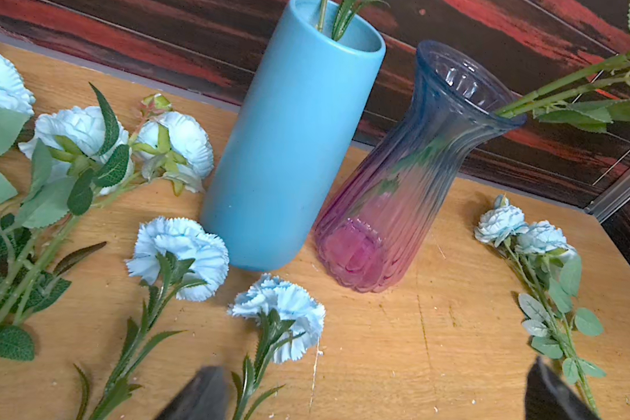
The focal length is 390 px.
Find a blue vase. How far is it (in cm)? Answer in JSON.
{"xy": [315, 75], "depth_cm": 24.8}
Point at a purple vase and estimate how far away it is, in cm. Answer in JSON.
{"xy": [373, 223], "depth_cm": 34.7}
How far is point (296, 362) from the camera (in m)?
0.313
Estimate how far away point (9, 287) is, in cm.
24.5
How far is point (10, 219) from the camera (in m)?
0.277
